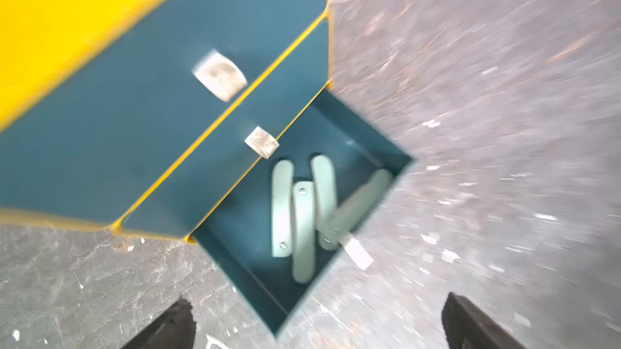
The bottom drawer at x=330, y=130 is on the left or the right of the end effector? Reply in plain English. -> To line up with the bottom drawer at x=330, y=130, the gripper must shift right.
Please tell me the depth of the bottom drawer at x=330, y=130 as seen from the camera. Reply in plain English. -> Measured from the camera, the bottom drawer at x=330, y=130 is 31cm away.
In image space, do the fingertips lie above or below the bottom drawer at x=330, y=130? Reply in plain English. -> In the picture, the fingertips are below the bottom drawer at x=330, y=130.
